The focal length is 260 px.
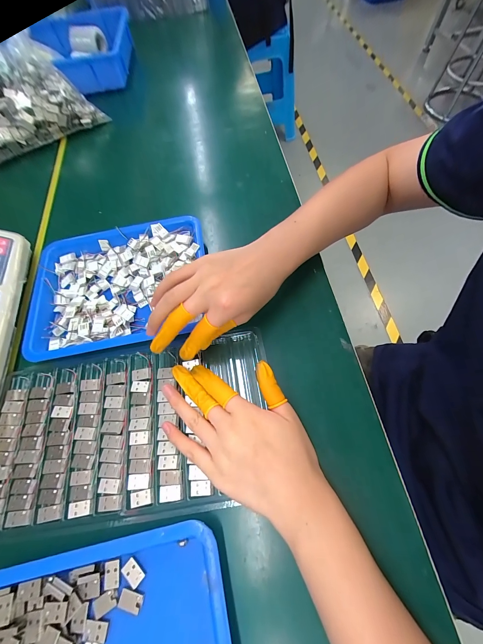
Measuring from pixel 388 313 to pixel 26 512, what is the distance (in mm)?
1199

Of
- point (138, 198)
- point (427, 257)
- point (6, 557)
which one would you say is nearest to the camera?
point (6, 557)

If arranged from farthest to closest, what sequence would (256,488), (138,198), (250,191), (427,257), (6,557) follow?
1. (427,257)
2. (138,198)
3. (250,191)
4. (6,557)
5. (256,488)

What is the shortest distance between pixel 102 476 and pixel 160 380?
99 millimetres

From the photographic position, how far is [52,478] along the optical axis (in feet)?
0.815

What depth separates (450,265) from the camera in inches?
44.88

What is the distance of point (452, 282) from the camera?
1.153 m

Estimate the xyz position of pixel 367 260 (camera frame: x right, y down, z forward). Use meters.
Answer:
(0.552, -0.270, 1.154)

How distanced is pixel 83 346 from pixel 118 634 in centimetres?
24.2

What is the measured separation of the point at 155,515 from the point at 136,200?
0.470 meters

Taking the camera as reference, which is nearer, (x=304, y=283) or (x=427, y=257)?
(x=304, y=283)

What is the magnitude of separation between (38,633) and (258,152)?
612mm

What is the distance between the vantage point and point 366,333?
1065 millimetres

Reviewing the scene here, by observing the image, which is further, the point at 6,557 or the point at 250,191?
the point at 250,191

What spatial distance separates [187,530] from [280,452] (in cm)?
9.7

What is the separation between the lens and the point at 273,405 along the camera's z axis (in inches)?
9.32

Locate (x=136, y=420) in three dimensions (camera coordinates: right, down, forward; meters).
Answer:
(-0.105, 0.099, 0.265)

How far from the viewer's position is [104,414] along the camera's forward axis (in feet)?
0.891

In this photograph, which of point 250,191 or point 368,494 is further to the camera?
point 250,191

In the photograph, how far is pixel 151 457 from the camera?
0.824ft

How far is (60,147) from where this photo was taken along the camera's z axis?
50.3cm

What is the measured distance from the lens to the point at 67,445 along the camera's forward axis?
26.2 centimetres

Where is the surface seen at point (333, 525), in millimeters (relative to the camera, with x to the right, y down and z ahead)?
(66, 145, 188)
